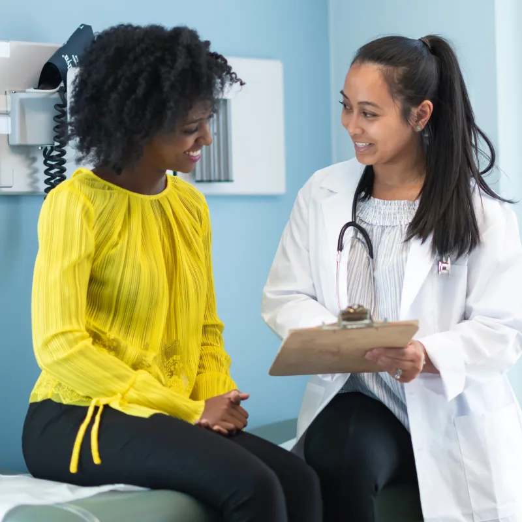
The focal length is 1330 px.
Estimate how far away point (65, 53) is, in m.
2.60
